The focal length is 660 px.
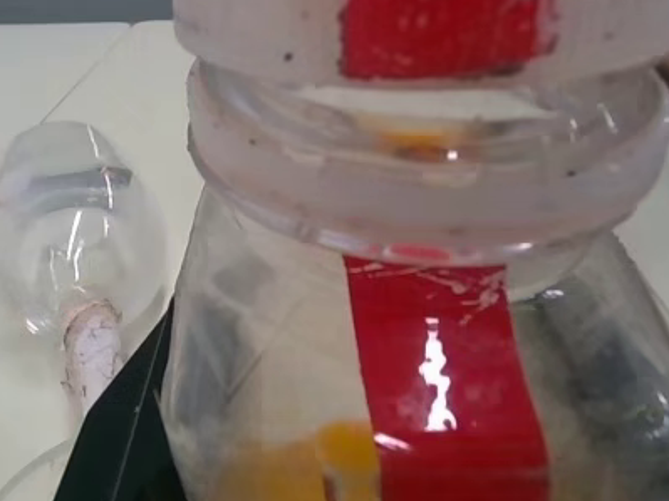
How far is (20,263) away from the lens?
8.94 inches

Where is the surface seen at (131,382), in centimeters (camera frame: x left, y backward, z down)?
(2.2, -7.2, 1.4)

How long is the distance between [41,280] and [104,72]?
290 mm

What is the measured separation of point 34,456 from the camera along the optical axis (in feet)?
0.699

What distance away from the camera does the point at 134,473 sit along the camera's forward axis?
62 millimetres

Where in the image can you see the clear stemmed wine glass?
[71,233]

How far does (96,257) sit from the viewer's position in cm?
23.1

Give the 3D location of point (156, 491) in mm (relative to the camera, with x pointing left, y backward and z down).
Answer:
(17, -62, 23)

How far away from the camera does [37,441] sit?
21.7 cm

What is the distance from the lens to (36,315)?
0.224 meters

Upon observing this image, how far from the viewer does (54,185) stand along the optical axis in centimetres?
23.0

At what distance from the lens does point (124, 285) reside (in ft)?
0.773
